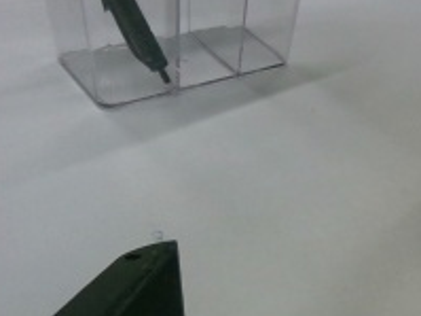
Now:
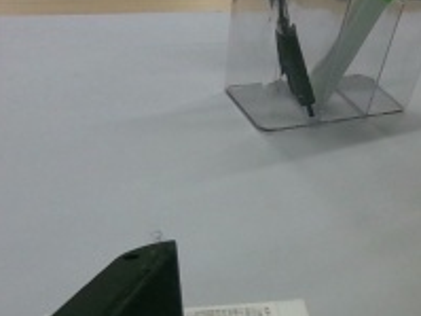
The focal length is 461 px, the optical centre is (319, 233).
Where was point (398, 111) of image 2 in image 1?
[280, 64]
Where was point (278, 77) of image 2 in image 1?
[106, 39]
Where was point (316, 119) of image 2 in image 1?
[174, 86]
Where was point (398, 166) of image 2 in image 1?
[278, 132]
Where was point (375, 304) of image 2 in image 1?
[242, 313]
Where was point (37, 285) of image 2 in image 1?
out of view
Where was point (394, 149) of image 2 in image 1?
[274, 112]
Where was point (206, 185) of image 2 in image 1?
[25, 188]
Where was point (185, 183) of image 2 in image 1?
out of view
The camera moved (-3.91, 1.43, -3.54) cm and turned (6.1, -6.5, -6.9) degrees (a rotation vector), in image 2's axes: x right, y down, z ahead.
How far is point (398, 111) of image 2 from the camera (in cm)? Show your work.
Match in image 1: (280, 64)
Lens distortion: small
Without the rotation = (280, 64) rotated by (-6.1, 6.5, 6.9) degrees = (350, 118)
Parallax in x = 350 - 398 = -48 px
Pixels from centre = 350 - 319 = 31 px
Depth = (focal length * move right - pixels from centre * move ahead) / parallax = (461 * (-3.91) - 31 * (-3.54)) / (-48) = (-1802.51 - (-109.74)) / (-48) = -1692.77 / (-48) = 35.3 cm
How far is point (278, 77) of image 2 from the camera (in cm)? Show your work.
Match in image 1: (106, 39)
Lens distortion: small
Without the rotation = (106, 39) rotated by (-6.1, 6.5, 6.9) degrees = (193, 82)
Parallax in x = 193 - 278 = -85 px
Pixels from centre = 193 - 319 = -126 px
Depth = (focal length * move right - pixels from centre * move ahead) / parallax = (461 * (-3.91) - (-126) * (-3.54)) / (-85) = (-1802.51 - 446.04) / (-85) = -2248.55 / (-85) = 26.5 cm
